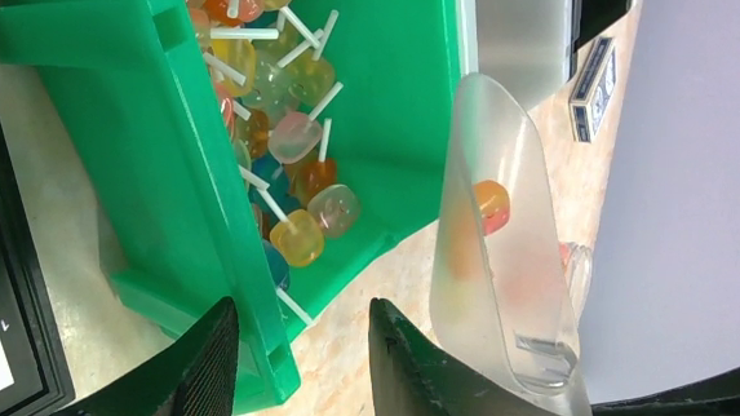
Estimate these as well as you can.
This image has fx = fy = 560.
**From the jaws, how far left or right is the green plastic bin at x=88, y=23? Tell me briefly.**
About 1.7 in to the left.

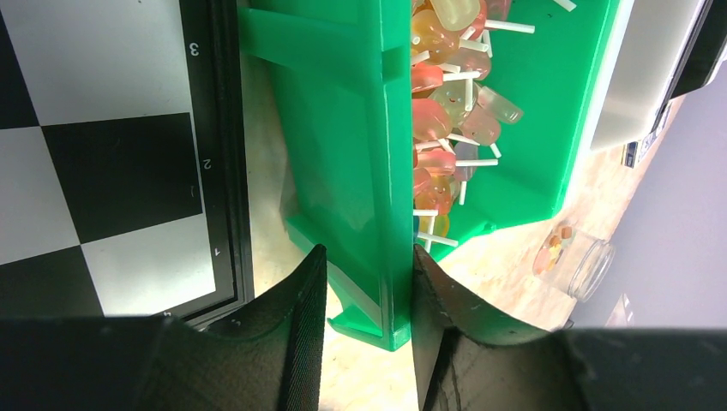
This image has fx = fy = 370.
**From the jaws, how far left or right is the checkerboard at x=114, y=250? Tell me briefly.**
About 3.1 in to the left.

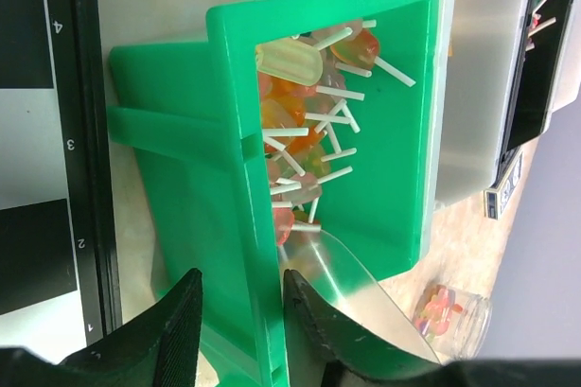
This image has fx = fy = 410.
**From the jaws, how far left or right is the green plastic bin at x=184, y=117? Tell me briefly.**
About 0.7 in to the left.

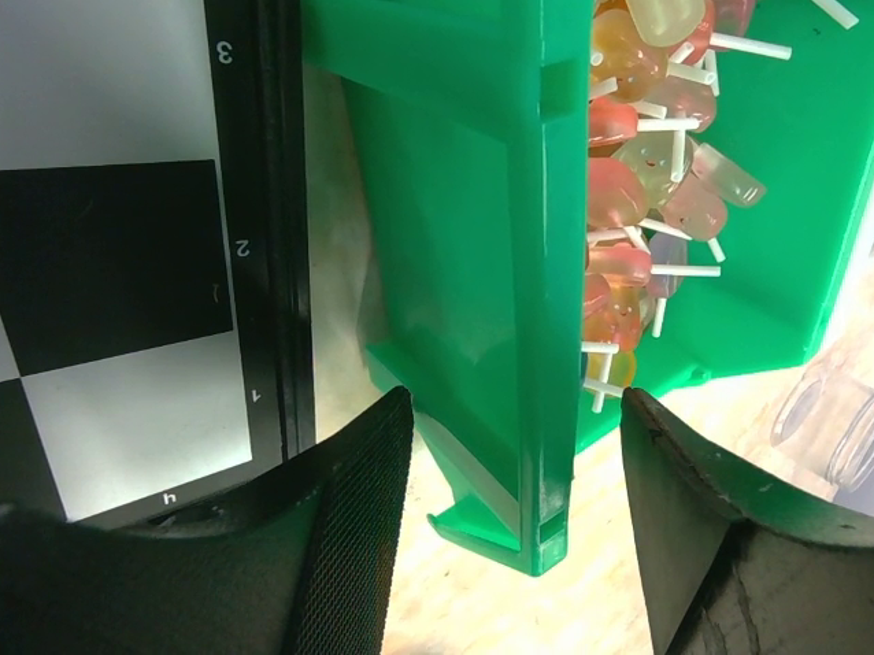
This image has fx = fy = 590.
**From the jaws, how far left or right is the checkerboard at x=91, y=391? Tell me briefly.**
About 3.1 in to the left.

